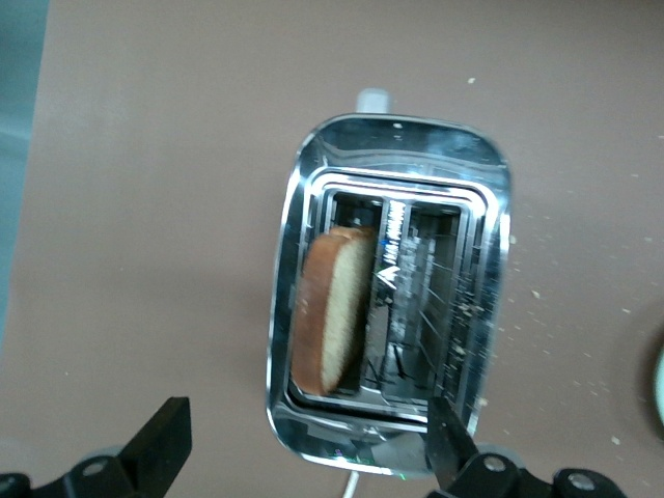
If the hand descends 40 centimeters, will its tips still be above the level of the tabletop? Nope.
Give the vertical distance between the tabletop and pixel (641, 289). 0.0 centimeters.
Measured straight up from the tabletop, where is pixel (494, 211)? 18.1 centimeters.
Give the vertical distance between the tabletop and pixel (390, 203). 18.2 centimeters.
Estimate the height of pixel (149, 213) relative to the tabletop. 0.0 centimeters.
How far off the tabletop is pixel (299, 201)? 18.2 centimeters.
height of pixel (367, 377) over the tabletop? 18.0 centimeters.
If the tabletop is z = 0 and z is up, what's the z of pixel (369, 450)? 18.2 centimeters.
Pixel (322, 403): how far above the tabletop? 18.2 centimeters.
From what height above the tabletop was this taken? 44.9 centimeters.
